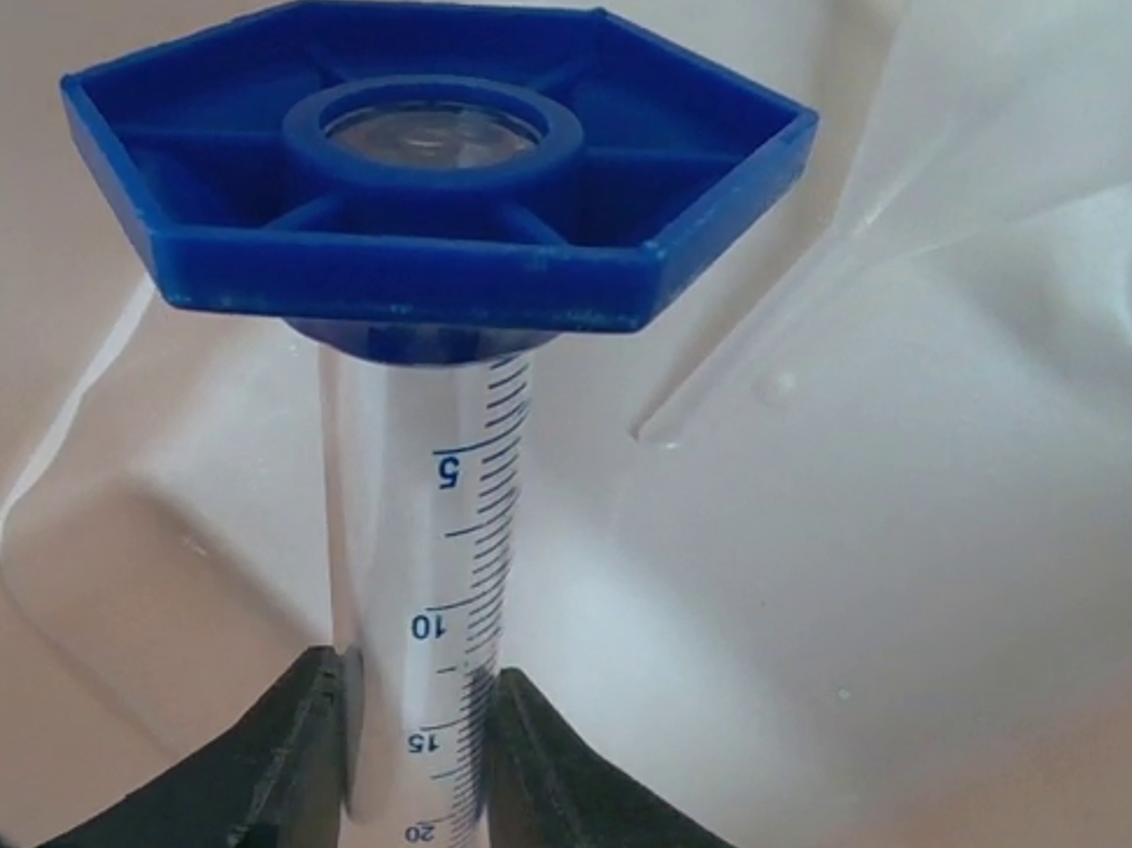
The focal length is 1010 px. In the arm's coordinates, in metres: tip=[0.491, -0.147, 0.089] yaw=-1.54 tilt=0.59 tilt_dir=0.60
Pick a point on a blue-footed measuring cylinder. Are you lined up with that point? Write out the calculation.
Blue-footed measuring cylinder: at (439, 180)
Spot straight below the gripper: (527, 530)
Gap right in the image ~ 0.018 m (as if seen from straight overhead; perspective puts the point's pixel left of the landing spot)
Gap up in the image ~ 0.070 m
Image right, in the arm's axes = (cos(yaw), sin(yaw)) = (cos(-1.54), sin(-1.54)) = (0.031, -1.000)
Image up, in the arm's axes = (-sin(yaw), cos(yaw)) = (1.000, 0.031)
Move = gap right * image right + gap up * image up = 0.018 * (0.031, -1.000) + 0.070 * (1.000, 0.031) = (0.071, -0.016) m
New position = tip + move = (0.491, -0.147) + (0.071, -0.016) = (0.562, -0.163) m
Length of the move = sqrt(0.071**2 + (-0.016)**2) = 0.073 m
Lined up (within 0.02 m)? 0.073 >= 0.02, so no
